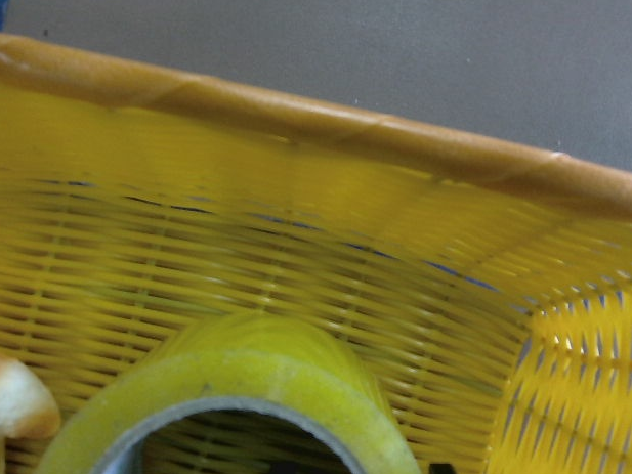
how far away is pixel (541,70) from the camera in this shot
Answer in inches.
7.1 inches
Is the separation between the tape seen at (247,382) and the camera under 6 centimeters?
no
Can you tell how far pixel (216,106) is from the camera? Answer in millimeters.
112 millimeters
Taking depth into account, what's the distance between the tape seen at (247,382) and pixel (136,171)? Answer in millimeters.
76 millimeters
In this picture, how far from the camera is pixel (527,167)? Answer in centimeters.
11.3 centimeters
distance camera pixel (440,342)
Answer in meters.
0.172 meters
